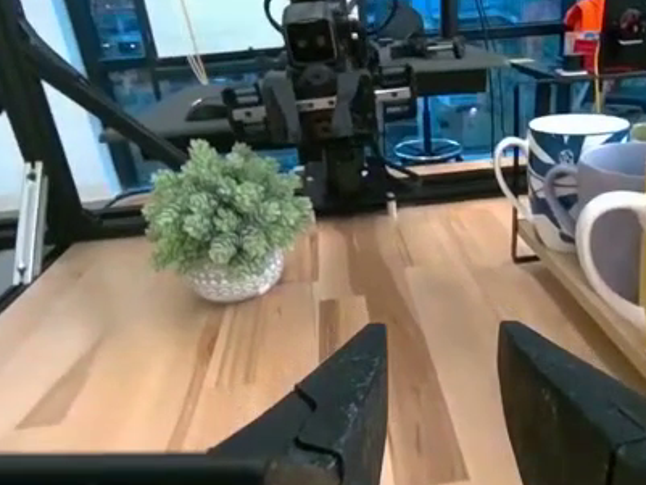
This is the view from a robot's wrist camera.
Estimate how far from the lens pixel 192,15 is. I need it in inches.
126.3 inches or so.

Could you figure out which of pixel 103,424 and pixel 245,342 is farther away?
That's pixel 245,342.

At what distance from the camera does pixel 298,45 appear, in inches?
19.8 inches or so.

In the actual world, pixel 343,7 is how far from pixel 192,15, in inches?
Roughly 118.0 inches.

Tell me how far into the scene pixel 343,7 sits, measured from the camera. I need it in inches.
Looks like 20.6 inches.

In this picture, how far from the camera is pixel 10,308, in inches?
Looks like 22.6 inches.

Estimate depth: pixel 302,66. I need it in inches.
Estimated at 20.1 inches.

